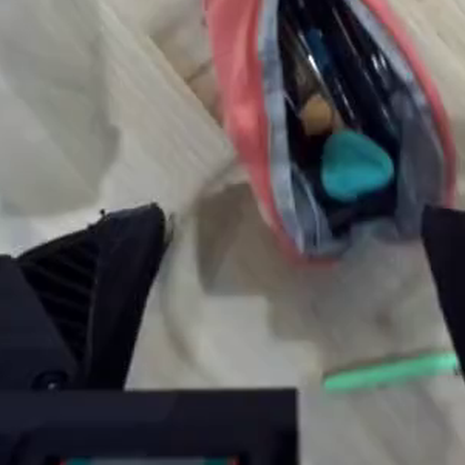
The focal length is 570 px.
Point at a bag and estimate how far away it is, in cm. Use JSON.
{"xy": [332, 110], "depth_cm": 32.1}
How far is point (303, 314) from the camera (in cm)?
36.5
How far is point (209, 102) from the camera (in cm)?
35.7
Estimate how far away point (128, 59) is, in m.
0.36
